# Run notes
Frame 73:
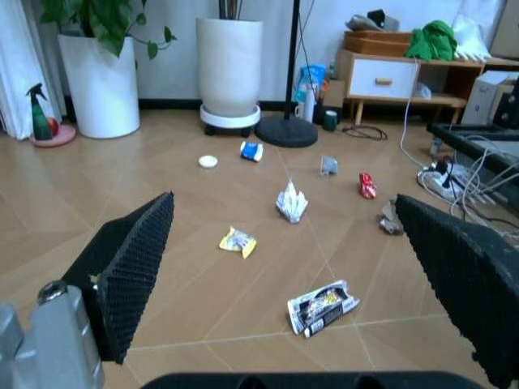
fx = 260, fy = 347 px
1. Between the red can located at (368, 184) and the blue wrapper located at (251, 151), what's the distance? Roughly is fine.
603 mm
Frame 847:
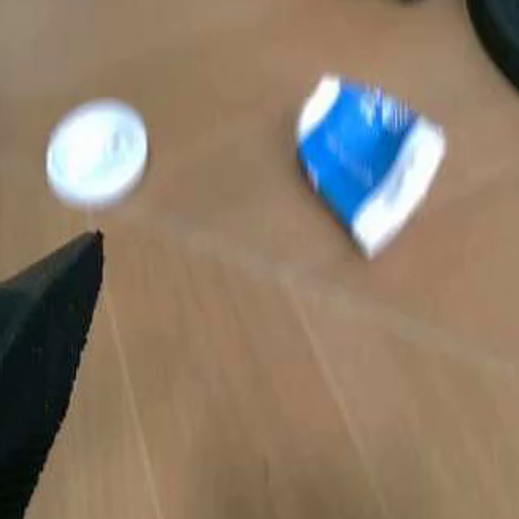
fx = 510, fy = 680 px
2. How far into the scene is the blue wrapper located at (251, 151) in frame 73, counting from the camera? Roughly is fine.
1404 mm
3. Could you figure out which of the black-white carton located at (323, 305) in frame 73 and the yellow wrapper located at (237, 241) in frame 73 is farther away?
the yellow wrapper
